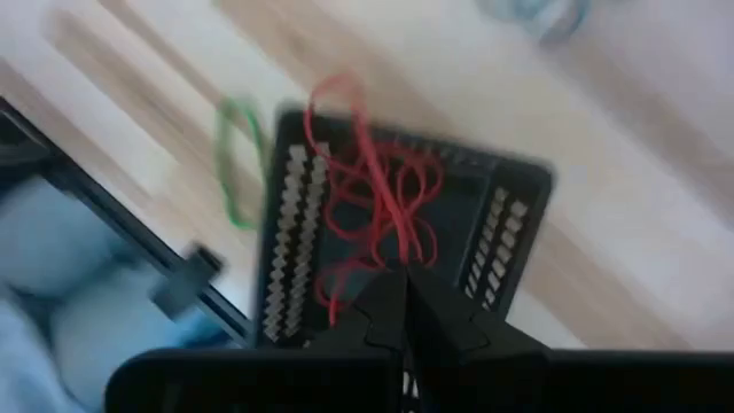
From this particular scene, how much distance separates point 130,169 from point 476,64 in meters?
0.219

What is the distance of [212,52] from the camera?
0.209m

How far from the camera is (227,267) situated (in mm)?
243

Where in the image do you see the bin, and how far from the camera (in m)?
(493, 240), 0.179 m

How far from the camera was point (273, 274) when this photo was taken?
0.602 ft

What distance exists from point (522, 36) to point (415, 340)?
156 millimetres

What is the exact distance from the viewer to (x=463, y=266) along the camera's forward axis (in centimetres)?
20.7

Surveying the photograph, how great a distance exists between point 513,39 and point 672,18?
66 mm

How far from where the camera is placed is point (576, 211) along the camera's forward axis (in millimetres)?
191

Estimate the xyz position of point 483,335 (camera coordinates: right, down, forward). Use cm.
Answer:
(1.9, 2.1, 6.3)

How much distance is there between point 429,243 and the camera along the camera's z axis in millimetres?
208

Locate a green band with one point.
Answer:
[239,161]

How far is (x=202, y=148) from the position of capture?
225 millimetres

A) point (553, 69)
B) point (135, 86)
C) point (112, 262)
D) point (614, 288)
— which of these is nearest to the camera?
point (553, 69)

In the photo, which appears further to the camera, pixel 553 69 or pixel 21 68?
pixel 21 68

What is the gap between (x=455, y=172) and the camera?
0.195 meters

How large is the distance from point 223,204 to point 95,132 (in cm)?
9.7

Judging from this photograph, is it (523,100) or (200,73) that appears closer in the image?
(523,100)

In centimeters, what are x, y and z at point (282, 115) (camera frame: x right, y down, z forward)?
(-3.5, -3.8, 15.2)
